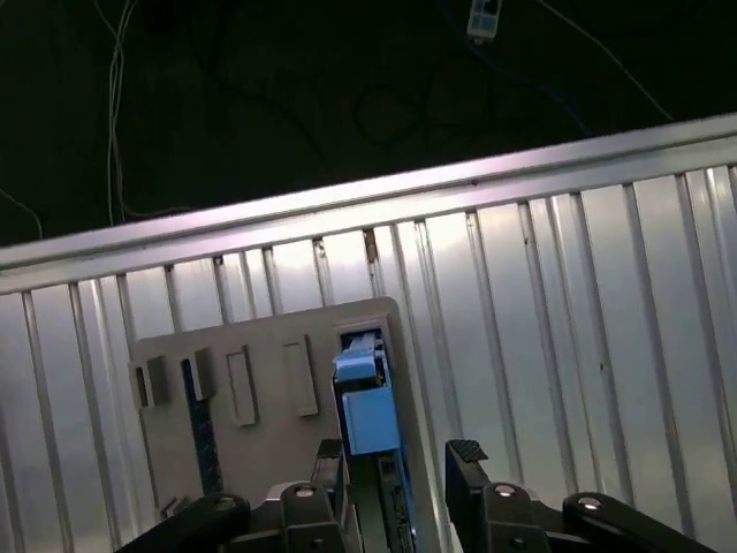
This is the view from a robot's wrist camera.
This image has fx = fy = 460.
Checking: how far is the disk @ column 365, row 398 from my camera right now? around 0.19 m
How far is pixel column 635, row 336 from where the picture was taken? around 0.34 m
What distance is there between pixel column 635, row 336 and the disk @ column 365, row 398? around 0.25 m
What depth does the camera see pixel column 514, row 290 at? around 0.35 m
